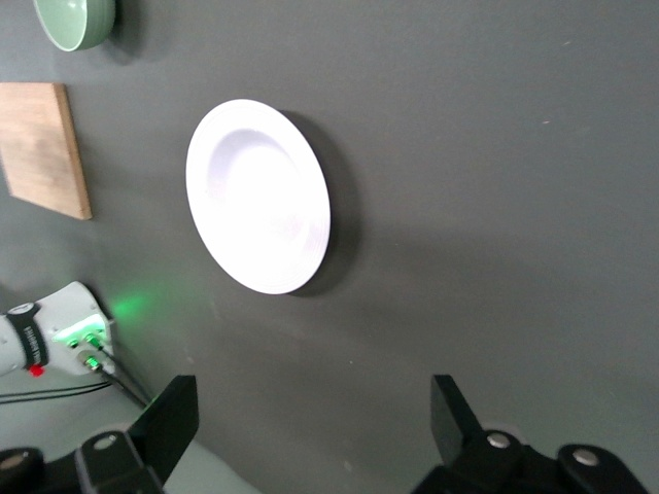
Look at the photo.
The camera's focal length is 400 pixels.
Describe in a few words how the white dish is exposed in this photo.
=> Very bright and overexposed
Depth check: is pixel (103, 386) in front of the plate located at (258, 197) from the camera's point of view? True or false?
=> false
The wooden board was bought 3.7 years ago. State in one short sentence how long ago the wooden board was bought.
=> The wooden board was bought 3.7 years ago.
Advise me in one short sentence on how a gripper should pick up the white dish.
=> Grip it gently by the rim and keep it level as you lift.
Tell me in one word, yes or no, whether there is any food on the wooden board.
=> No
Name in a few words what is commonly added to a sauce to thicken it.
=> Cornstarch or flour
